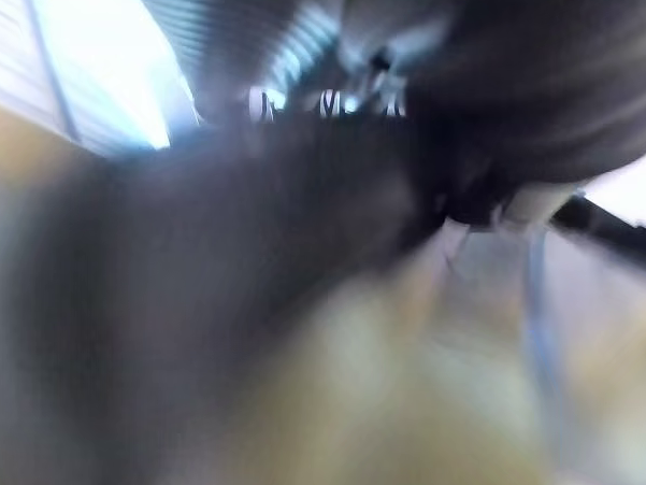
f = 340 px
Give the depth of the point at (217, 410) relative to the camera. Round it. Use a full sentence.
The point at (217, 410) appears at a camera distance of 6 centimeters.

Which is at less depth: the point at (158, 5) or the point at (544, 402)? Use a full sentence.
In this photo, of the point at (158, 5) and the point at (544, 402), the one closer to the camera is the point at (158, 5).

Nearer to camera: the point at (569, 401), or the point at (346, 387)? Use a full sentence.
From the camera's viewpoint, the closer of the point at (569, 401) and the point at (346, 387) is the point at (346, 387).

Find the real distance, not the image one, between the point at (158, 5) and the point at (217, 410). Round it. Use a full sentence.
Going straight from the point at (158, 5) to the point at (217, 410) covers 8 centimeters.

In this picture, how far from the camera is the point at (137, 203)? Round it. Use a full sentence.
The image puts the point at (137, 203) at a depth of 8 centimeters.

